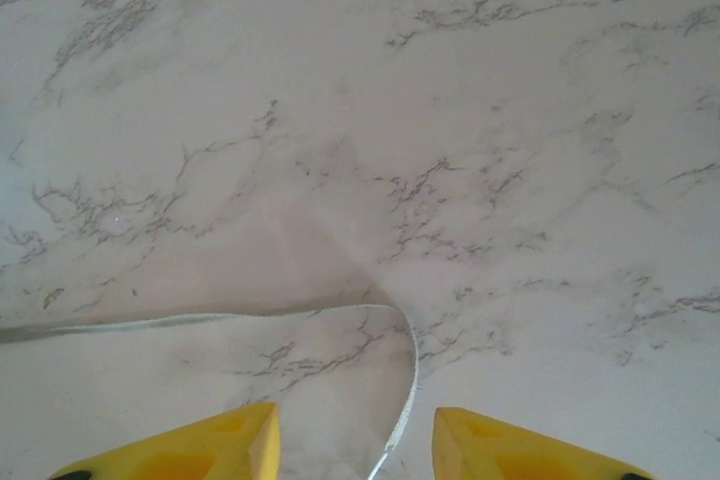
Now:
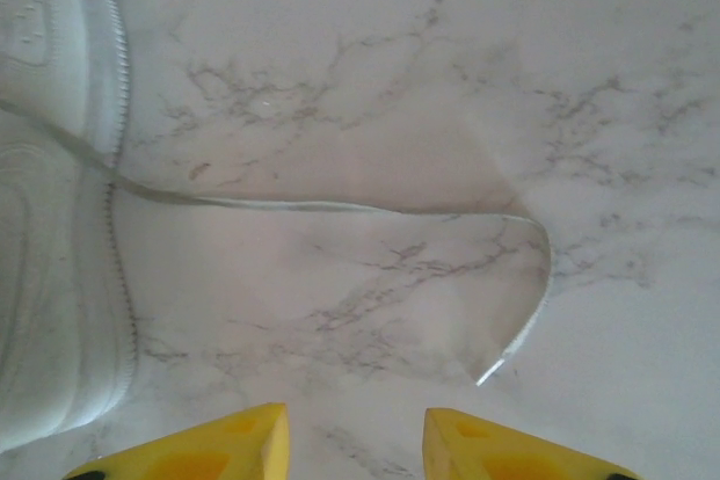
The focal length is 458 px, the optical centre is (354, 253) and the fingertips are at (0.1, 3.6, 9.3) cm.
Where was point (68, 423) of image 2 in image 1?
out of view
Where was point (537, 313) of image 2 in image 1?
[411, 399]
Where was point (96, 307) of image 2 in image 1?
out of view
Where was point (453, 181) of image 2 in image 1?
[312, 275]
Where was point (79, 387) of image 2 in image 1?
out of view
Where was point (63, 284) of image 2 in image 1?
out of view
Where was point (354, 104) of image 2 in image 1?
[205, 211]
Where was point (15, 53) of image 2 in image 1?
out of view
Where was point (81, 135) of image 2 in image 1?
out of view
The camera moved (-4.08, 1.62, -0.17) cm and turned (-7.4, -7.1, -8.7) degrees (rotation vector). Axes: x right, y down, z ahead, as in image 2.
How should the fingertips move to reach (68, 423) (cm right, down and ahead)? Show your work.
In image 1: out of view, so can't triangulate
Estimated depth ≈ 24.1 cm
Right of the camera ≈ -15.2 cm
Down from the camera ≈ 9.1 cm
Offset = (right, down, depth) − fingertips = (-15.2, 9.1, 24.1) − (0.1, 3.6, 9.3) = (-15.3, 5.5, 14.8) cm
Between the fingers? no
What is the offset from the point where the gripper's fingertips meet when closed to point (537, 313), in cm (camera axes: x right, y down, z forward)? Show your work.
In image 1: (411, 399)
Lens distortion: small
With the camera's turn undone = (411, 399) rotated by (7.4, 7.1, 8.7) degrees = (449, 349)
Parallax in x = 449 − 537 = -88 px
Pixels from centre = 449 − 354 = 95 px
Depth = (focal length × move right − pixels from centre × move ahead) ÷ parallax = (458 × (-4.08) − 95 × (-0.17)) ÷ (-88) = (-1868.64 − (-16.15)) ÷ (-88) = -1852.49 ÷ (-88) = 21.1 cm
Right of the camera = (x − centre x) × depth ÷ focal length = (537 − 354) × 21.1 ÷ 458 = 8.4 cm
Down from the camera = (y − centre y) × depth ÷ focal length = (313 − 253) × 21.1 ÷ 458 = 2.8 cm
Offset = (right, down, depth) − fingertips = (8.4, 2.8, 21.1) − (0.1, 3.6, 9.3) = (8.3, -0.8, 11.8) cm
Between the fingers? no
